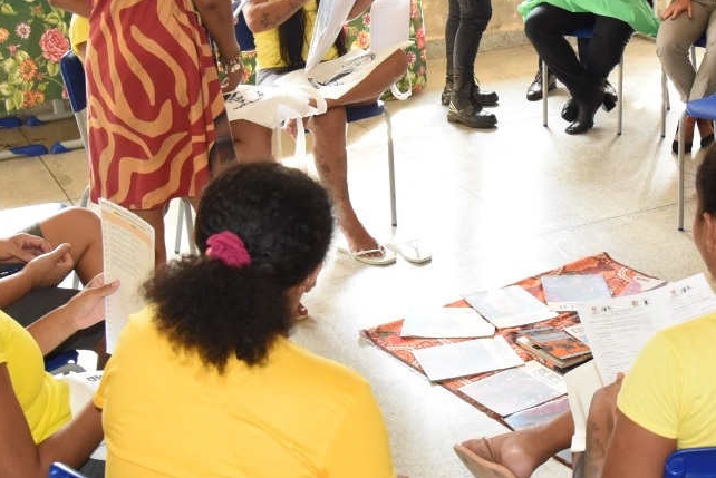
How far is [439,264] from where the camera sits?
171 inches

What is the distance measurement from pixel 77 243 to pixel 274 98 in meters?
0.91

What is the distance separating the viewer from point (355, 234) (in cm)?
444

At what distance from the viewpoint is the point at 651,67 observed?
21.9ft

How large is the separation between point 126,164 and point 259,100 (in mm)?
585

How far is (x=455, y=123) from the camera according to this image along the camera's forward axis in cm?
592

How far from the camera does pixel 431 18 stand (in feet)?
23.3

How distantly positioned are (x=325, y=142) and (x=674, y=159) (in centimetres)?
166

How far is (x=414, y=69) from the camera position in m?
6.52

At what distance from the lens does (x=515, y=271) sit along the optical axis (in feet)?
13.9

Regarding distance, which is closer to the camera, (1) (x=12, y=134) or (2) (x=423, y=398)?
(2) (x=423, y=398)

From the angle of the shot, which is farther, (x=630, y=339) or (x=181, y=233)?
(x=181, y=233)

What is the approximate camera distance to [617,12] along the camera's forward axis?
5.39 m

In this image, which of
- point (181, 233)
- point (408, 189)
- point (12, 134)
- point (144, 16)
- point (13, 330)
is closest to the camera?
point (13, 330)

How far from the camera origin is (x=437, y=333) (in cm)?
381

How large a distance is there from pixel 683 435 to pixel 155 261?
1238mm

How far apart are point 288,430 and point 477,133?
167 inches

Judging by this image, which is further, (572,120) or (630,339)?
(572,120)

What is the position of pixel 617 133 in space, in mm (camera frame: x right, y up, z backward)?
(1149, 471, -5625)

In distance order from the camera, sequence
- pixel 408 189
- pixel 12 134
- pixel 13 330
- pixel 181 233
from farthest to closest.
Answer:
1. pixel 12 134
2. pixel 408 189
3. pixel 181 233
4. pixel 13 330

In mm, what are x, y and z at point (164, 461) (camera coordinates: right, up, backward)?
(-252, -294, -1739)

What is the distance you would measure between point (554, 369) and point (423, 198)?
159 centimetres

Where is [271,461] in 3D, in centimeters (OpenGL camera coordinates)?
(-11, -28, -167)
